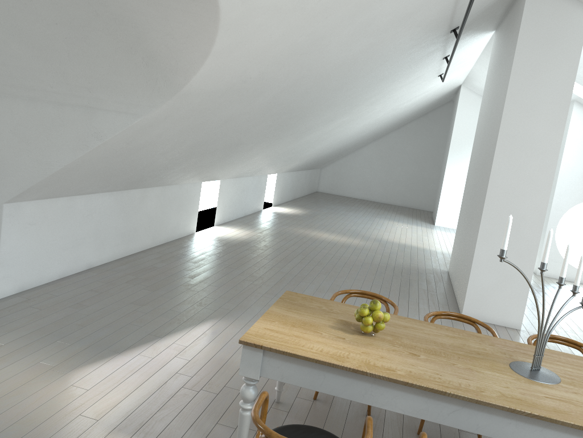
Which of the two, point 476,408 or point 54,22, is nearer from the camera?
point 476,408

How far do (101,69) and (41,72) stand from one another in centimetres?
57

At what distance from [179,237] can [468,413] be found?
6.44 m

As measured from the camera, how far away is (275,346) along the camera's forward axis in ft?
8.62

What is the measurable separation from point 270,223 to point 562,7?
22.4 feet

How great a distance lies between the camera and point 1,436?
2815 millimetres

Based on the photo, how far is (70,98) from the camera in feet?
13.9

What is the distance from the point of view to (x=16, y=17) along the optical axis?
3.59m

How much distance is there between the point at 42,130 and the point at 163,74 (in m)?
1.34

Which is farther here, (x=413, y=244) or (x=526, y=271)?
(x=413, y=244)

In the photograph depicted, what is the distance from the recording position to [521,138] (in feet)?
19.7

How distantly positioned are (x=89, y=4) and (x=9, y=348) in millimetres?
2578

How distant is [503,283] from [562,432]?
13.4 ft

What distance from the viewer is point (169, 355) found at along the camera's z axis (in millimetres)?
4094

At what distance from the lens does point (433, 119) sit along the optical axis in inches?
734

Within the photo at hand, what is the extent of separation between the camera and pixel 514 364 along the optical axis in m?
2.87

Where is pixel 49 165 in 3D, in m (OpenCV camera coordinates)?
(-2.11, -0.34, 4.40)

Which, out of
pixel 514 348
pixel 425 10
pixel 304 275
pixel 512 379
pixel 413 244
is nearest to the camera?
pixel 512 379

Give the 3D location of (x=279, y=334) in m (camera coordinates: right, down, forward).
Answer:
(-0.07, 0.72, 2.80)

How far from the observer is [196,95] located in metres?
4.25

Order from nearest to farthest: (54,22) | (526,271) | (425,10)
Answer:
(54,22)
(425,10)
(526,271)

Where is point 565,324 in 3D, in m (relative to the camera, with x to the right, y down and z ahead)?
(3.65, 1.61, 6.72)

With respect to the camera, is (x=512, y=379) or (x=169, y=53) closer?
(x=512, y=379)
